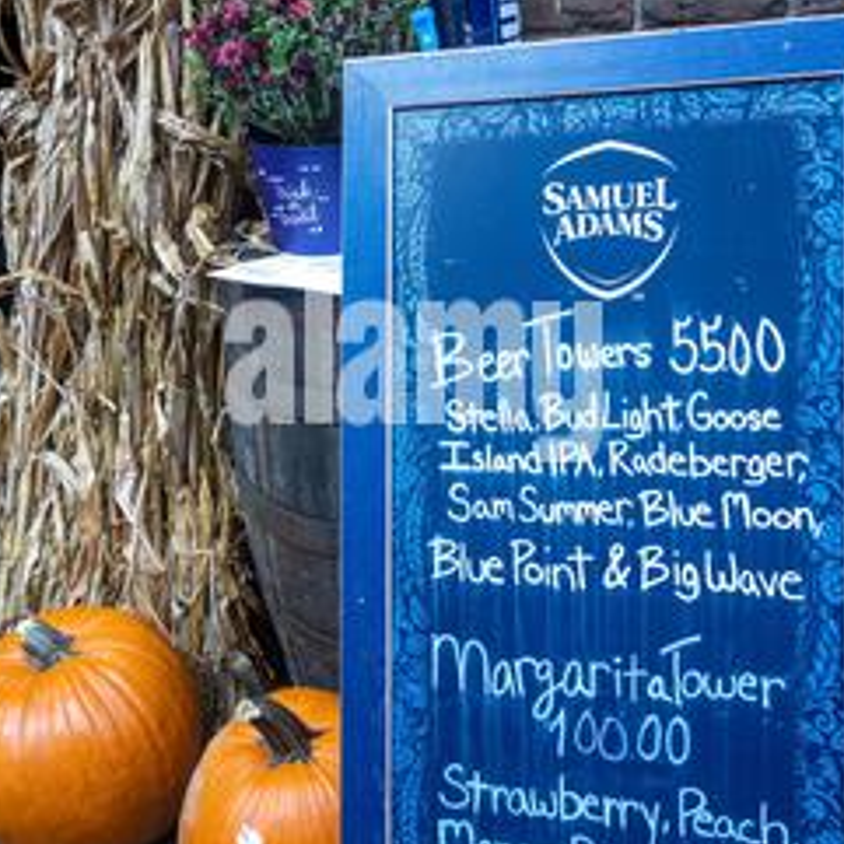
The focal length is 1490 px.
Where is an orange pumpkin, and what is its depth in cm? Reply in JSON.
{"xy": [267, 835], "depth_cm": 168.5}
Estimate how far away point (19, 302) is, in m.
2.235
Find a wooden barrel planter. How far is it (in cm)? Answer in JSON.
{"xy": [292, 478], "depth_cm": 183.8}
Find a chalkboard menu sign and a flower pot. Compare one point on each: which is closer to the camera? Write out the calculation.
Chalkboard menu sign: pixel (628, 572), depth ≈ 150.2 cm
Flower pot: pixel (299, 194), depth ≈ 184.1 cm
Compare the depths: 150.2 < 184.1
Closer to the camera: chalkboard menu sign
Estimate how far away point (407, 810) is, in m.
1.569
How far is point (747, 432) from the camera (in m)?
1.460
